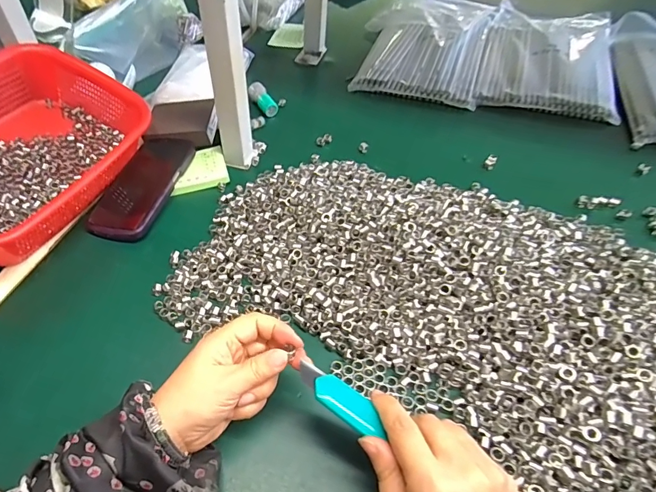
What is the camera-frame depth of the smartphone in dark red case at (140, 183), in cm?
51.5
